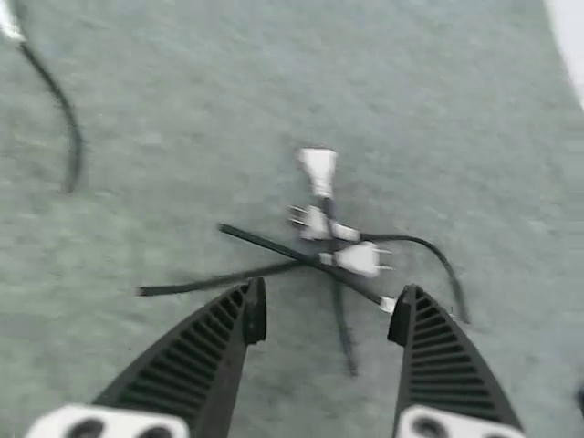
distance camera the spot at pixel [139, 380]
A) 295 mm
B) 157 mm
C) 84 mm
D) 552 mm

C)

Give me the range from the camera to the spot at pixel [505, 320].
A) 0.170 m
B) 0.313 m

B)

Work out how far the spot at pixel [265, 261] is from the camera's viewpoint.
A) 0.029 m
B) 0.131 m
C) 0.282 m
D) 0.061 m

C)

